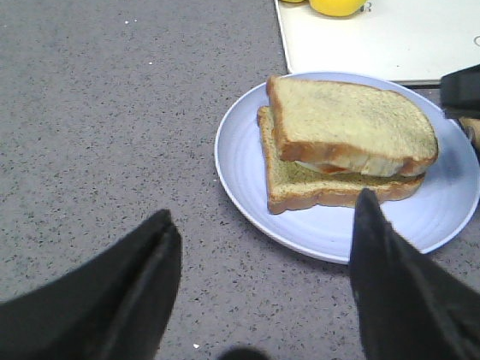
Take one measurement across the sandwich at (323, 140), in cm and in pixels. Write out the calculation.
Physical span ≈ 14.8 cm
Edges: (261, 146), (433, 130)
Span in pixels = √((433 − 261)² + (146 − 130)²) = 173 px
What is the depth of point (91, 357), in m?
0.07
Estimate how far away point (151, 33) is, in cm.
54.3
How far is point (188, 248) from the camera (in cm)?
32.1
